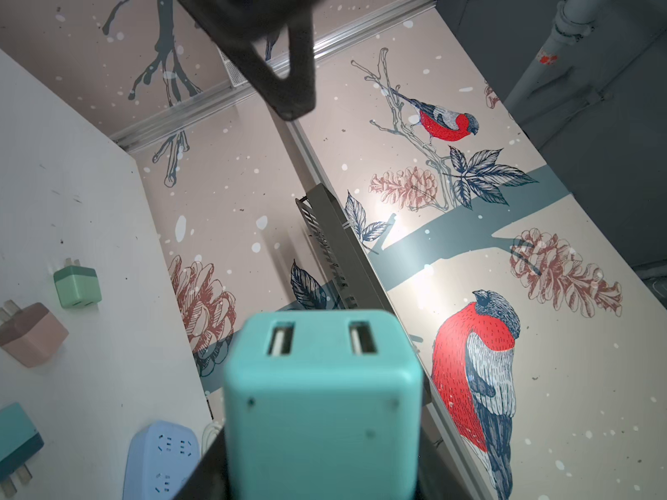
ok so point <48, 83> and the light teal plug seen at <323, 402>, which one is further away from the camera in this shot point <48, 83>
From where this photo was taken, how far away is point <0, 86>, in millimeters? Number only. 389
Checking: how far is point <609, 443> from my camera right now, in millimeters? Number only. 564
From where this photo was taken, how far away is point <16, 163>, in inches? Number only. 14.2
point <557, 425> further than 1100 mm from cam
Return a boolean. False
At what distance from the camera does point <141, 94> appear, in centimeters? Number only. 66.0
